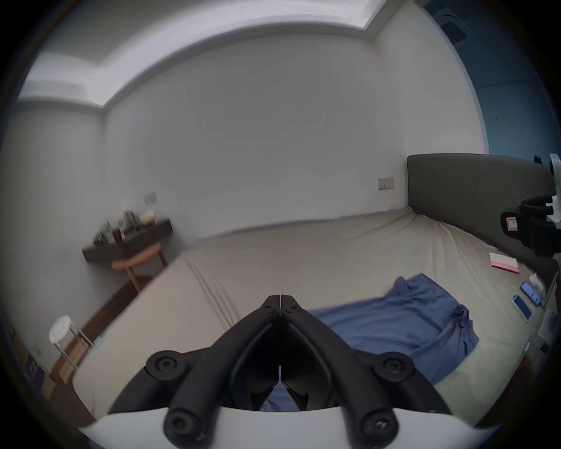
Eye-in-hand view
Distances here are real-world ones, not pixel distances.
| measured distance pixel (293,100) to pixel (393,119) | 36.7 inches |
| depth of pixel (166,197) | 51.1 inches |
| straight-line distance pixel (182,179) to pixel (180,95) | 32.3 inches |
| depth reading for pixel (293,100) | 42.6 inches |
| larger camera distance pixel (393,119) or pixel (327,307) | Pixel (393,119) |
